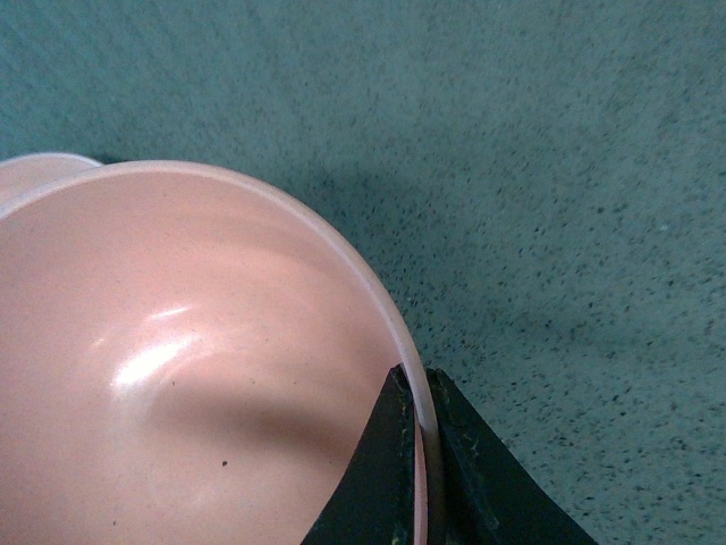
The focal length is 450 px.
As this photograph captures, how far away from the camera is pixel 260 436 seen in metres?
0.14

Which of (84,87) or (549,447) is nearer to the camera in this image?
(549,447)

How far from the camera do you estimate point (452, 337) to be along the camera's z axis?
217 mm

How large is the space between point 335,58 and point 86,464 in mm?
268

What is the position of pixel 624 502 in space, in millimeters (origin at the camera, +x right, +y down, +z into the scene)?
(104, 89, 178)

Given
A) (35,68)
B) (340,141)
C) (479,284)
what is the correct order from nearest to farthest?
(479,284) → (340,141) → (35,68)

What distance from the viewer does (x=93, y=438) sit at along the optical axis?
13.9cm

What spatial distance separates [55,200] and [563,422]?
19.8cm

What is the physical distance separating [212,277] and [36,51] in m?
0.38

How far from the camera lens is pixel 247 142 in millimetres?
290

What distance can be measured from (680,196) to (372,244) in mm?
152

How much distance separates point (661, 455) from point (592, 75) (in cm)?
19.8

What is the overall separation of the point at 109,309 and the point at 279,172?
15.8cm

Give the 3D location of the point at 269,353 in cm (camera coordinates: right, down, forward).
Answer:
(-2.9, 2.3, 13.9)

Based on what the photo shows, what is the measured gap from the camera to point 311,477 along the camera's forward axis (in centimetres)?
13.2

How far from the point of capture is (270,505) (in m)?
0.13

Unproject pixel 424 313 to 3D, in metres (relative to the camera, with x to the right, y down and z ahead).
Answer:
(0.030, 0.018, 0.224)

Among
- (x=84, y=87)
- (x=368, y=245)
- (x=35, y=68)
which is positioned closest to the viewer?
(x=368, y=245)

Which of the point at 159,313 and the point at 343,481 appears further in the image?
the point at 159,313

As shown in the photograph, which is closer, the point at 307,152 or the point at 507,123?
the point at 507,123

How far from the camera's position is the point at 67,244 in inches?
4.72

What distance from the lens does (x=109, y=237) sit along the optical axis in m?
0.12

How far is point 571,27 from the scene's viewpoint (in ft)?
0.87
